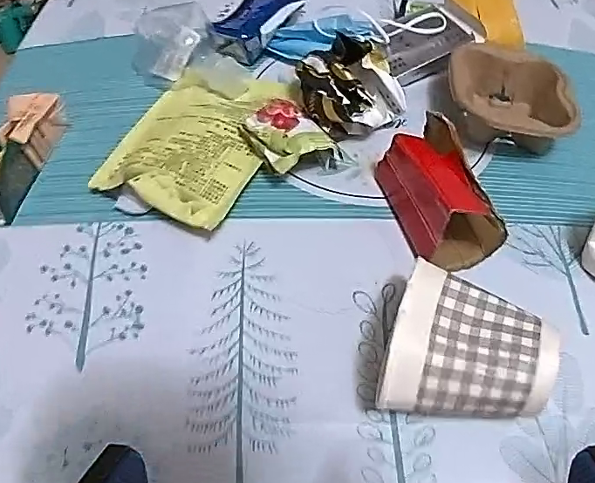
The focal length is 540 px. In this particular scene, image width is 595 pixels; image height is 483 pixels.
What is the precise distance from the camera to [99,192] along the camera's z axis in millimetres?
366

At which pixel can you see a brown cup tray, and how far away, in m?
[511, 97], 0.405 m

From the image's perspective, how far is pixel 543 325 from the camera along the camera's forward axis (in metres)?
0.249

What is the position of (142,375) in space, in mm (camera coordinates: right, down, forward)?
(-89, 74, 289)

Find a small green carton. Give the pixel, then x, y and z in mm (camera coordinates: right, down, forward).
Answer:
[8,153], at (-208, -67, 344)

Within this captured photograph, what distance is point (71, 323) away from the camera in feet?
1.014

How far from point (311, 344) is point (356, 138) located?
16.5 centimetres

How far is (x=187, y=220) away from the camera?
327 mm

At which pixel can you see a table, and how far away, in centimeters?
(145,323), 30.8 centimeters

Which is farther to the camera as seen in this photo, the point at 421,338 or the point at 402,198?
the point at 402,198

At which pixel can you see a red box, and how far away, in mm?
(435, 200), 296 mm

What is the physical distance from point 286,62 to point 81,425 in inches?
12.75

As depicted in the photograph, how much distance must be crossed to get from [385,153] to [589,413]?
20.7 centimetres

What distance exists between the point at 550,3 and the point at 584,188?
291 millimetres

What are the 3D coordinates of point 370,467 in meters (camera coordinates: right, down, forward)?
(0.036, 0.116, 0.257)

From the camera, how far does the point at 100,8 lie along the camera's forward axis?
0.512 m

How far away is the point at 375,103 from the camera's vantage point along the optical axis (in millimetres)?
368

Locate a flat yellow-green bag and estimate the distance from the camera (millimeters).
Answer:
[178, 153], 353 millimeters

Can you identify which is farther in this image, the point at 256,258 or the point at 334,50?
the point at 334,50

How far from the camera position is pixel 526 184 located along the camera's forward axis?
36.4cm

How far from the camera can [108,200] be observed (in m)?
0.362

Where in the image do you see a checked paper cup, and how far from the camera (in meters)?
(461, 344), 0.245 meters

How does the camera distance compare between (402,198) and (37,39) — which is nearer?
(402,198)
